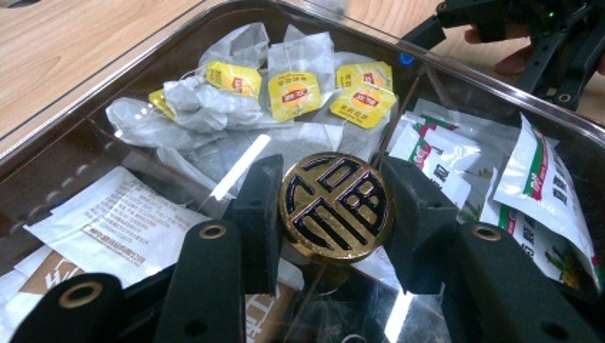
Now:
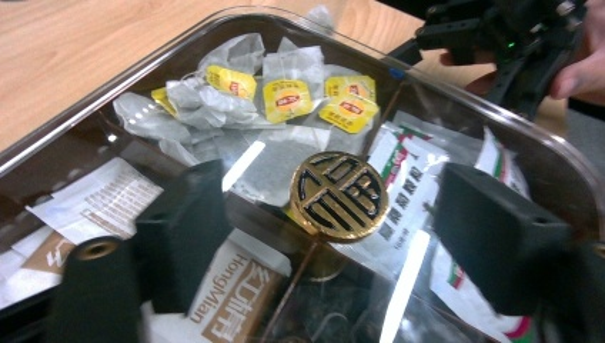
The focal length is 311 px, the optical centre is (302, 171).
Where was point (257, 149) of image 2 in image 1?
[263, 151]
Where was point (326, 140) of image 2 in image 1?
[338, 138]
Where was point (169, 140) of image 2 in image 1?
[166, 148]
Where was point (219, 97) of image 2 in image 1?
[218, 98]
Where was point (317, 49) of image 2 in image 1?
[326, 35]
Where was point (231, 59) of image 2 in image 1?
[234, 53]
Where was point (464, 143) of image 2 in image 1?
[496, 132]
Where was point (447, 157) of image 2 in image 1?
[477, 149]
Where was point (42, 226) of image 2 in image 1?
[41, 245]
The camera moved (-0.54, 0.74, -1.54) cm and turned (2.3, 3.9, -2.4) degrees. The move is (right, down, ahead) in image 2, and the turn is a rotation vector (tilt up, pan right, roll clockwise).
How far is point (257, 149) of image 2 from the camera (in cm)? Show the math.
In image 1: (263, 151)
Lens distortion: small
With the camera's turn undone = (263, 151) rotated by (-2.3, -3.9, 2.4) degrees = (242, 161)
Disparity in x = 242 - 257 = -15 px
Pixels from centre = 242 - 302 = -60 px
Depth = (focal length · move right - pixels from centre · move ahead) / disparity = (311 · (-0.54) - (-60) · (-1.54)) / (-15) = (-167.94 - 92.4) / (-15) = -260.34 / (-15) = 17.4 cm
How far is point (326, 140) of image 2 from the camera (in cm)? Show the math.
In image 1: (338, 138)
Lens distortion: small
With the camera's turn undone = (338, 138) rotated by (-2.3, -3.9, 2.4) degrees = (318, 152)
Disparity in y = 152 - 140 = 12 px
Pixels from centre = 152 - 171 = -19 px
Depth = (focal length · move down - pixels from centre · move ahead) / disparity = (311 · 0.74 - (-19) · (-1.54)) / 12 = (230.14 - 29.26) / 12 = 200.88 / 12 = 16.7 cm
